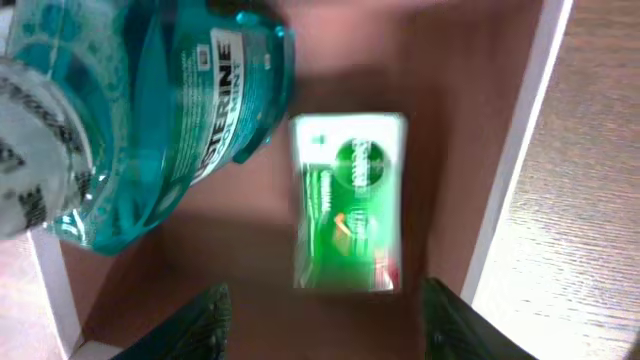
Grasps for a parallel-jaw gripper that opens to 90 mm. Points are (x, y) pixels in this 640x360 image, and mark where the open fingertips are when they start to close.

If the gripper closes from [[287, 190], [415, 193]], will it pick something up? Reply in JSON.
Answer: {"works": false, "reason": "blocked"}

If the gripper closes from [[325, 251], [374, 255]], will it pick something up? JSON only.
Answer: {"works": false, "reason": "too_narrow"}

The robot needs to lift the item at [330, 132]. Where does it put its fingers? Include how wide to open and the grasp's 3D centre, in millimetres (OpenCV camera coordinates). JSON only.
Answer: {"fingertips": [[289, 224], [416, 176]], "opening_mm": 84, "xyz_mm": [19, 14, 196]}

